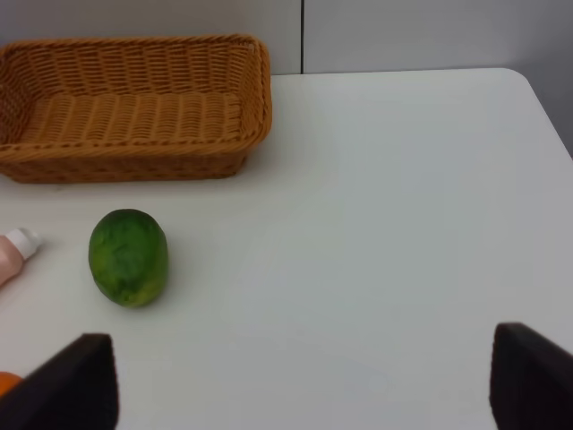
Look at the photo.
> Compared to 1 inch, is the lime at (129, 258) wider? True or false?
true
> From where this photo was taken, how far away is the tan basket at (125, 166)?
51.6 centimetres
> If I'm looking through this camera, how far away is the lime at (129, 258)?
41.3 centimetres
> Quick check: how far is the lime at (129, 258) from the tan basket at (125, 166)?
13.4 centimetres
